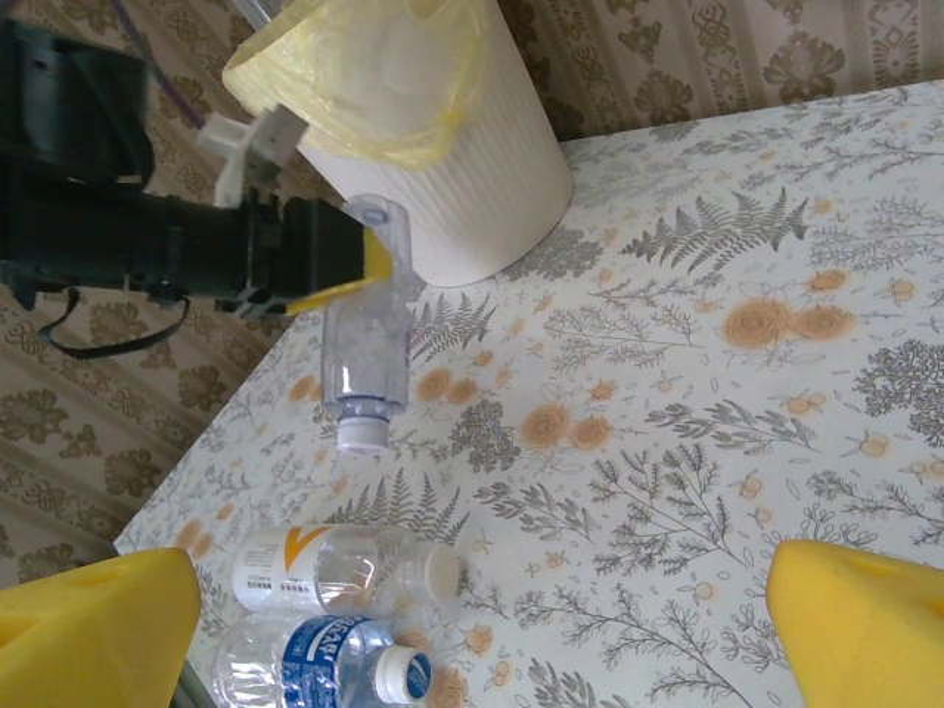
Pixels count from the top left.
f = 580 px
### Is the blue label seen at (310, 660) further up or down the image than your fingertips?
down

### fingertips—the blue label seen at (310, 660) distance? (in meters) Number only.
0.32

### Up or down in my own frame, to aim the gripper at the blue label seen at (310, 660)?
down

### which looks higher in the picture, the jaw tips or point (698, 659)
the jaw tips

